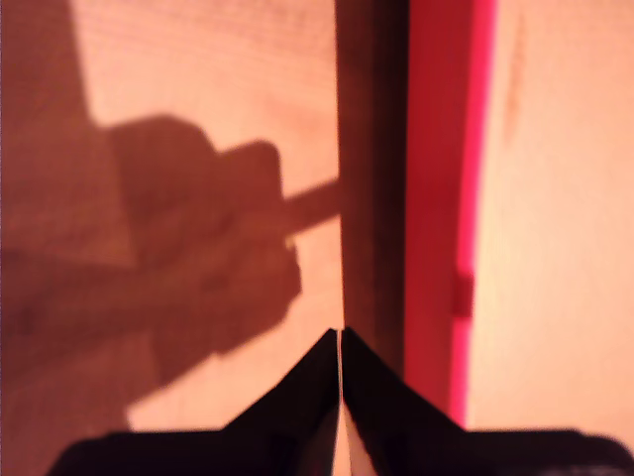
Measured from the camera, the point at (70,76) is 108 mm away.
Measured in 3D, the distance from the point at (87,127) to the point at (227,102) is 38 mm.
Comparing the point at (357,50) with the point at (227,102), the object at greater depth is the point at (357,50).
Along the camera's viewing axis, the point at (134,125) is 119 mm out.
